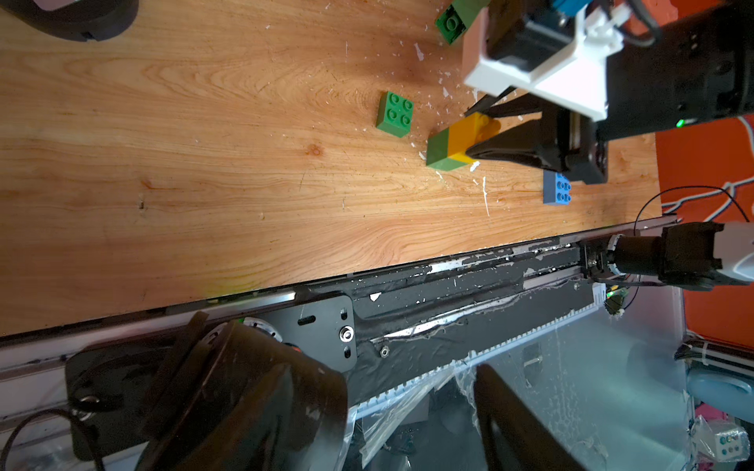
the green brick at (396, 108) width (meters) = 0.035
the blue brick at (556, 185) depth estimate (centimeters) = 38.3
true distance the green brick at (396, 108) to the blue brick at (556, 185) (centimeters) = 26.9
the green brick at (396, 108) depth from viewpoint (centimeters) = 27.0
